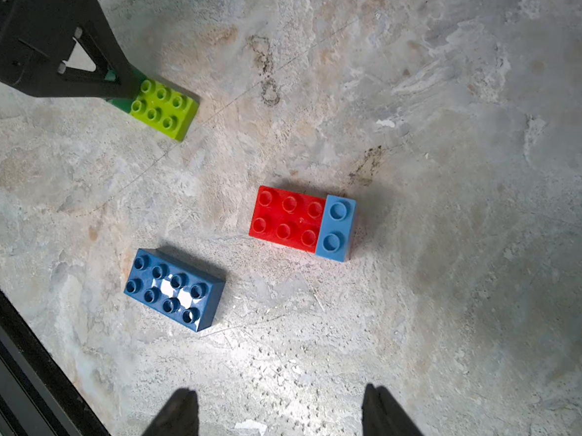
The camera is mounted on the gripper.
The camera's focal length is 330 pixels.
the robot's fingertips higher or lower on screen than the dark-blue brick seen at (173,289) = lower
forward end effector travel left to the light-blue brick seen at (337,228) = 9.1 cm
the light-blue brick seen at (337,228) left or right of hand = right
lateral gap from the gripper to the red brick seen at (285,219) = right by 0.6 cm
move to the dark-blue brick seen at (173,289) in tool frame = left by 6.6 cm, then down by 5.0 cm, then forward by 11.3 cm
